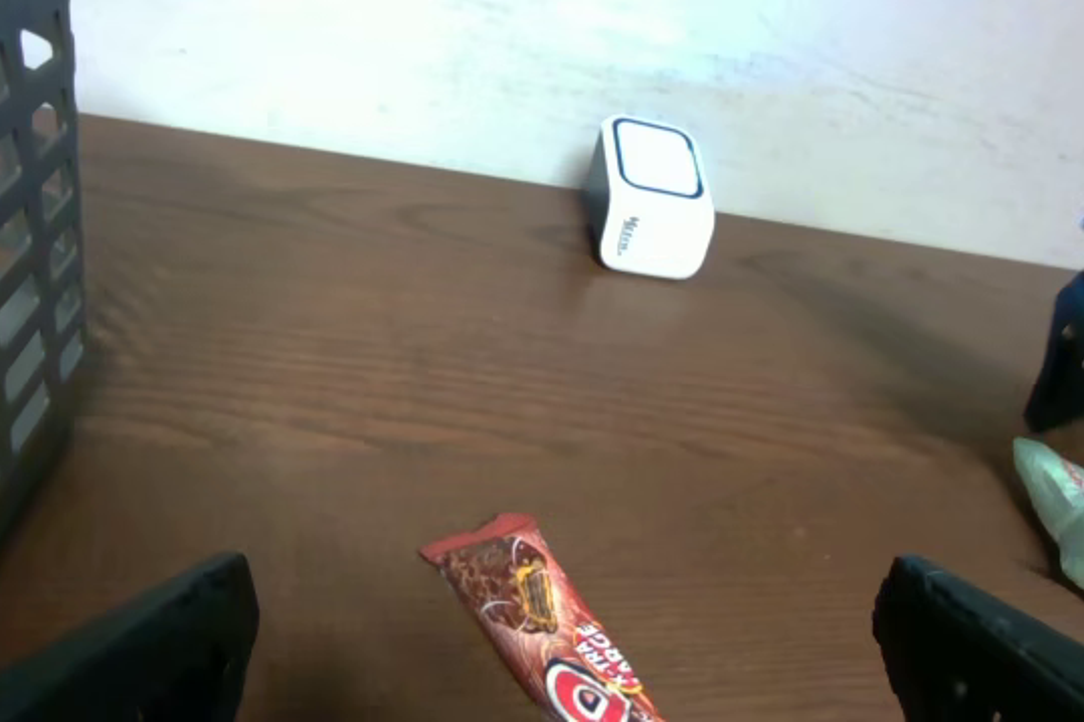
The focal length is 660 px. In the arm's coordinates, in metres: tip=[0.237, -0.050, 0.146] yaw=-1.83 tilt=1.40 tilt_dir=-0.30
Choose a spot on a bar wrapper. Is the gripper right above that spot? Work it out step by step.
Bar wrapper: at (564, 658)
Going straight down, the gripper lands: below the picture
Offset right in the picture ≈ 0.043 m
Offset up in the picture ≈ 0.080 m
Picture right, in the arm's axes = (cos(yaw), sin(yaw)) = (cos(-1.83), sin(-1.83)) = (-0.256, -0.967)
Picture up, in the arm's axes = (-sin(yaw), cos(yaw)) = (0.967, -0.256)
Move = offset right * picture right + offset up * picture up = 0.043 * (-0.256, -0.967) + 0.080 * (0.967, -0.256) = (0.066, -0.062) m
Goal = tip + move = (0.237, -0.050) + (0.066, -0.062) = (0.303, -0.112) m
Length of the move = sqrt(0.066^2 + (-0.062)^2) = 0.091 m
Lined up (within 0.02 m)? 0.091 >= 0.02, so no
